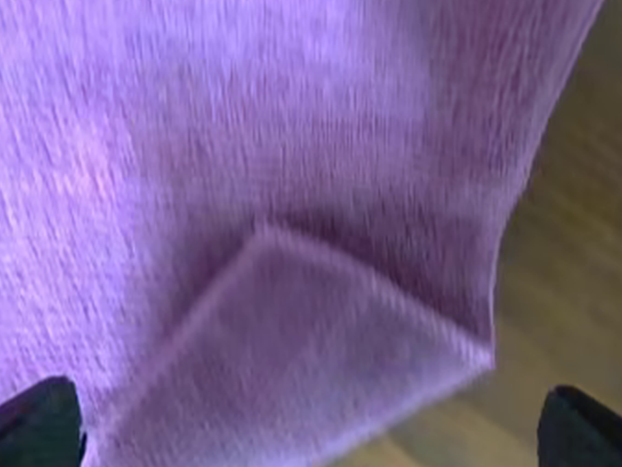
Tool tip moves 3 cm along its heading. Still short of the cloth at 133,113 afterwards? yes
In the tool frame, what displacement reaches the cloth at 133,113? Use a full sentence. In gripper coordinates, the offset from the fingertips to the cloth at 133,113 is 4.0 cm to the left, 3.4 cm up and 6.3 cm forward.
